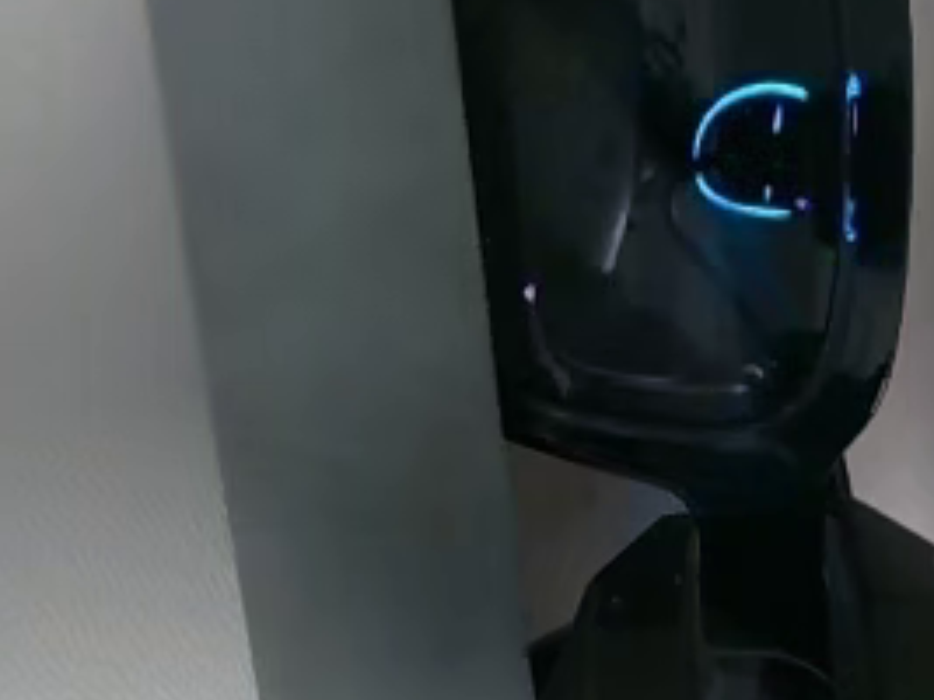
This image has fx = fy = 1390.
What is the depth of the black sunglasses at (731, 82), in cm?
12.4
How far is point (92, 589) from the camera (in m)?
0.138
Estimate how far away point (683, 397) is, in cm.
12.7
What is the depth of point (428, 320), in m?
0.133
